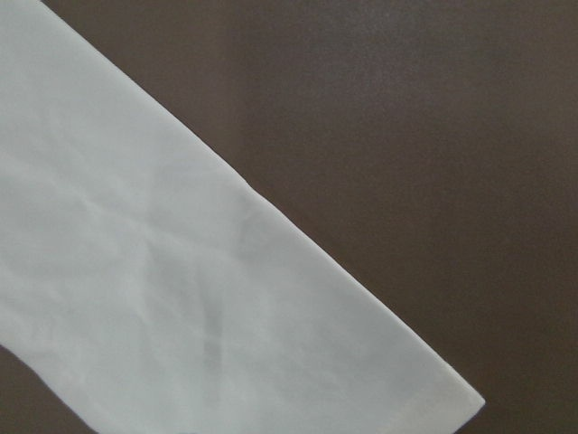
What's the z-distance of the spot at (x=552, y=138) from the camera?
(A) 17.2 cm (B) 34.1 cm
(A) 17.2 cm
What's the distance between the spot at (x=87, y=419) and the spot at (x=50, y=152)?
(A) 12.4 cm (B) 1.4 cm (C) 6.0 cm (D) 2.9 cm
(A) 12.4 cm
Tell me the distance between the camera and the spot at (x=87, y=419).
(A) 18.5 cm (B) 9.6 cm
(A) 18.5 cm
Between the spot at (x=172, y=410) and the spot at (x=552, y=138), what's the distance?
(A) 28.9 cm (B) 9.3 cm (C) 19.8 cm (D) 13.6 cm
(C) 19.8 cm
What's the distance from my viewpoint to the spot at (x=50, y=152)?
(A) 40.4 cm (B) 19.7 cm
(B) 19.7 cm
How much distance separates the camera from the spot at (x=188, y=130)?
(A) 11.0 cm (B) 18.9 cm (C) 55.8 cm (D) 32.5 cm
(B) 18.9 cm
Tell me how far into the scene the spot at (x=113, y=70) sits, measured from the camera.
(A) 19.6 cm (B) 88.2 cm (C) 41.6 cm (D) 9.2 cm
(A) 19.6 cm
